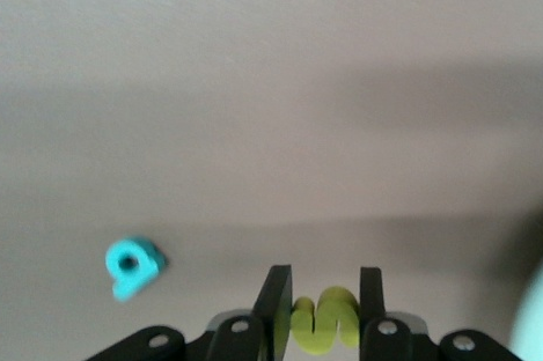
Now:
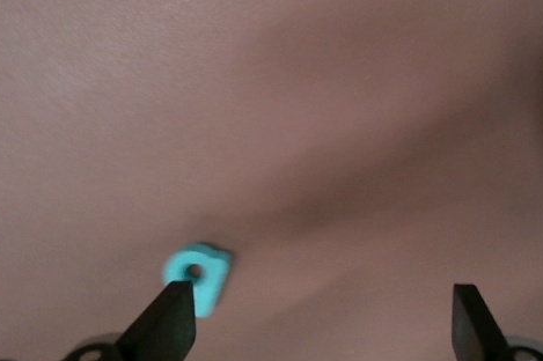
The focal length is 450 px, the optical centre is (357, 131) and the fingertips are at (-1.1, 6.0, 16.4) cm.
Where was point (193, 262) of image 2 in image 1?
[133, 253]
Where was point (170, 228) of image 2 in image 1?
[127, 220]
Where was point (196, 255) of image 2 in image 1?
[138, 248]
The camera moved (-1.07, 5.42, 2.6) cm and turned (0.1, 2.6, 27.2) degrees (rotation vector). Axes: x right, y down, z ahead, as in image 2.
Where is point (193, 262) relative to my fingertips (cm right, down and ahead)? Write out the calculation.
Match in image 1: (133, 253)
Lens distortion: small
Without the rotation = (133, 253) rotated by (-0.1, -2.6, -27.2) degrees = (191, 352)
Parallax in y = 352 − 262 = 90 px
Pixels from centre = 352 − 131 = 221 px
Depth = (focal length × move down − pixels from centre × move ahead) / parallax = (450 × 5.42 − 221 × 2.6) / 90 = (2439 − 574.6) / 90 = 1864.4 / 90 = 20.7 cm
Right of the camera = (x − centre x) × depth / focal length = (193 − 357) × 20.7 / 450 = -7.5 cm
Down from the camera = (y − centre y) × depth / focal length = (262 − 131) × 20.7 / 450 = 6.0 cm
From the fingertips = (right, down, depth) − fingertips = (-7.5, 6.0, 20.7) − (-1.1, 6.0, 16.4) = (-6.4, 0.0, 4.3) cm
Between the fingers? no
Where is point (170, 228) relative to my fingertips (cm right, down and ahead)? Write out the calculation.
Match in image 1: (127, 220)
Lens distortion: small
Without the rotation = (127, 220) rotated by (-0.1, -2.6, -27.2) degrees = (170, 325)
Parallax in y = 325 − 228 = 97 px
Pixels from centre = 325 − 131 = 194 px
Depth = (focal length × move down − pixels from centre × move ahead) / parallax = (450 × 5.42 − 194 × 2.6) / 97 = (2439 − 504.4) / 97 = 1934.6 / 97 = 19.9 cm
Right of the camera = (x − centre x) × depth / focal length = (170 − 357) × 19.9 / 450 = -8.3 cm
Down from the camera = (y − centre y) × depth / focal length = (228 − 131) × 19.9 / 450 = 4.3 cm
From the fingertips = (right, down, depth) − fingertips = (-8.3, 4.3, 19.9) − (-1.1, 6.0, 16.4) = (-7.2, -1.7, 3.5) cm
Between the fingers? no
